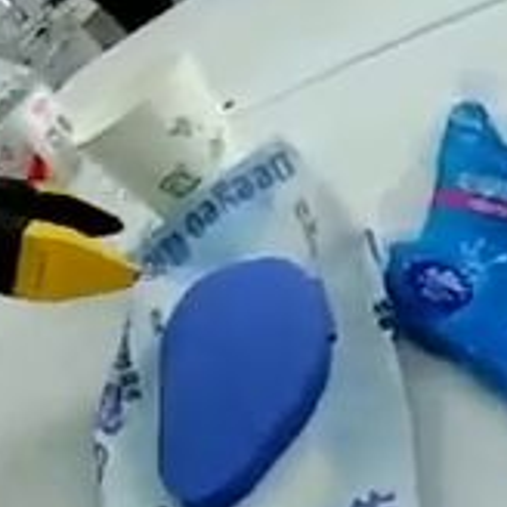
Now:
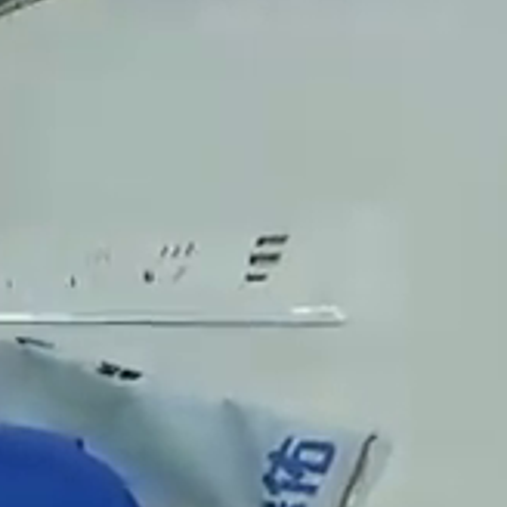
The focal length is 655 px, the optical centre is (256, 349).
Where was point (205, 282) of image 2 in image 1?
[449, 12]
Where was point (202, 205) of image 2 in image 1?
[415, 0]
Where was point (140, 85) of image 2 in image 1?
[299, 2]
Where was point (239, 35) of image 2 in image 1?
out of view
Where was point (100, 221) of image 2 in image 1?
[343, 35]
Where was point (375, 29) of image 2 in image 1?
out of view
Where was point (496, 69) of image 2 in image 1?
out of view
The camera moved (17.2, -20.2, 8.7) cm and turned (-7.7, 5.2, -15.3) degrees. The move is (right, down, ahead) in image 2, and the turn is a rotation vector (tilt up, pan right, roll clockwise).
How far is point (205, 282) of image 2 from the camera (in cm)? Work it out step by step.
Same point in image 1: (449, 12)
Lens distortion: too large to triangulate
Depth by eye ≈ 26.3 cm
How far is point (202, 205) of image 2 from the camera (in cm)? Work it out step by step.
Same point in image 1: (415, 0)
Lens distortion: too large to triangulate
Depth by eye ≈ 30.0 cm
